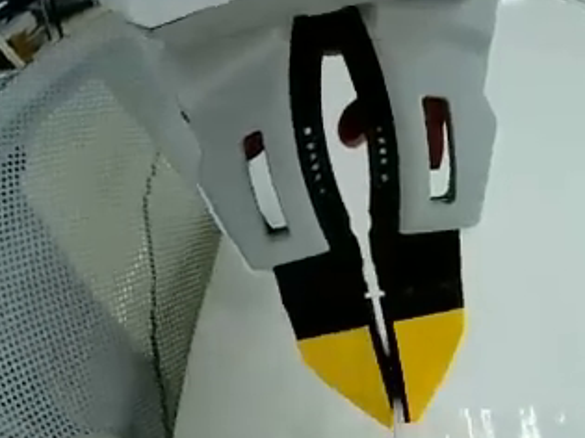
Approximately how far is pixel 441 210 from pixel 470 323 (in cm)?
14.7

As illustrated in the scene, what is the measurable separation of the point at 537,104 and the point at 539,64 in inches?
4.76

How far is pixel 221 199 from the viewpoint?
0.102 m

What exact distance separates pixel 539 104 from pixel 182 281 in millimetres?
389

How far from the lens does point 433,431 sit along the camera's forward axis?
0.174 m

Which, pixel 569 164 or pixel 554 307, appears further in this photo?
pixel 569 164

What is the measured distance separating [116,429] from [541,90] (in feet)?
1.670

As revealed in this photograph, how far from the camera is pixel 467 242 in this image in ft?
0.811

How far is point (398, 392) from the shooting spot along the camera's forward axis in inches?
4.45

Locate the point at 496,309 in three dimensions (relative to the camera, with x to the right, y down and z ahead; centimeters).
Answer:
(12.5, 5.5, 21.4)

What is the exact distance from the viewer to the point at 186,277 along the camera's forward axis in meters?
0.250

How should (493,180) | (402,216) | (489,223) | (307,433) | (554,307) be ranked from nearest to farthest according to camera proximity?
(402,216) < (307,433) < (554,307) < (489,223) < (493,180)

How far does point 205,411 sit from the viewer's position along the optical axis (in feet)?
0.634

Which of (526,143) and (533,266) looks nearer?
(533,266)

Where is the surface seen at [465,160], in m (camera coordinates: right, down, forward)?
(0.042, -0.016, 0.091)

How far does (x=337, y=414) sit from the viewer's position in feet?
0.610

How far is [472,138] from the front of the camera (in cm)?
8.9

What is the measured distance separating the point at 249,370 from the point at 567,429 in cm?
18.8

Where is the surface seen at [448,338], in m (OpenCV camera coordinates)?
(0.046, 0.036, 0.106)

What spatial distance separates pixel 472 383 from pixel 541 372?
0.047 meters

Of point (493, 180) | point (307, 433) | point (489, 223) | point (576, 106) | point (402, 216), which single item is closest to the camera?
point (402, 216)

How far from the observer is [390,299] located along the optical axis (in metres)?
0.106

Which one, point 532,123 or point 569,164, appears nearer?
point 569,164
